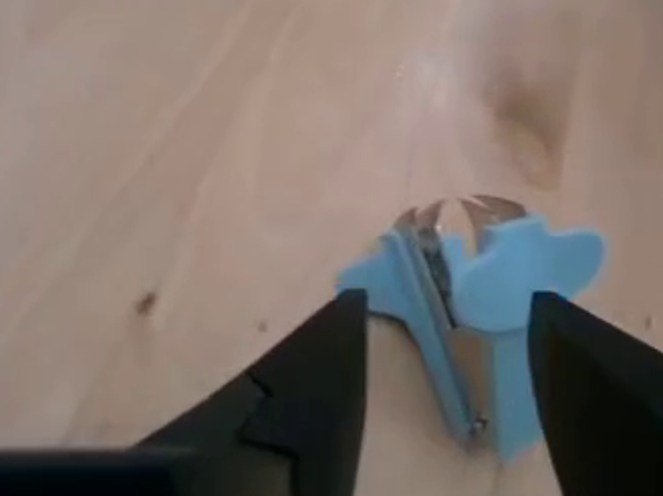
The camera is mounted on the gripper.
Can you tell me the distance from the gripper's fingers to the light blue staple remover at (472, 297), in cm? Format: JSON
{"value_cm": 3.3}
